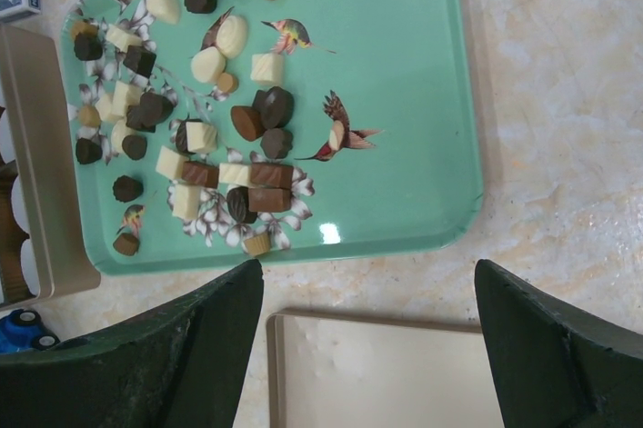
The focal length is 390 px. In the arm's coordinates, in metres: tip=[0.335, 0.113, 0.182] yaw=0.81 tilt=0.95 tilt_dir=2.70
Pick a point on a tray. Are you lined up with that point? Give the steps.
Tray: at (388, 200)
Going straight down, the gripper lands at: (455, 244)
Error right in the image ≈ -0.056 m
Error up in the image ≈ 0.034 m
Image right, in the arm's axes = (cos(yaw), sin(yaw)) = (cos(0.81), sin(0.81)) = (0.689, 0.724)
Image up, in the arm's axes = (-sin(yaw), cos(yaw)) = (-0.724, 0.689)
Move = error right · image right + error up · image up = -0.056 · (0.689, 0.724) + 0.034 · (-0.724, 0.689) = (-0.063, -0.017) m
New position = tip + move = (0.335, 0.113) + (-0.063, -0.017) = (0.272, 0.096) m
Distance to move = √((-0.063)² + (-0.017)²) = 0.065 m
Lined up (within 0.02 m)? 0.065 ≥ 0.02, so no
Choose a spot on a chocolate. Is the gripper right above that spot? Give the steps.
Chocolate: at (238, 201)
Going straight down, the gripper lands at: (455, 244)
Error right in the image ≈ -0.195 m
Error up in the image ≈ 0.034 m
Image right, in the arm's axes = (cos(yaw), sin(yaw)) = (cos(0.81), sin(0.81)) = (0.689, 0.724)
Image up, in the arm's axes = (-sin(yaw), cos(yaw)) = (-0.724, 0.689)
Move = error right · image right + error up · image up = -0.195 · (0.689, 0.724) + 0.034 · (-0.724, 0.689) = (-0.159, -0.118) m
New position = tip + move = (0.335, 0.113) + (-0.159, -0.118) = (0.176, -0.005) m
Distance to move = √((-0.159)² + (-0.118)²) = 0.198 m
Lined up (within 0.02 m)? 0.198 ≥ 0.02, so no
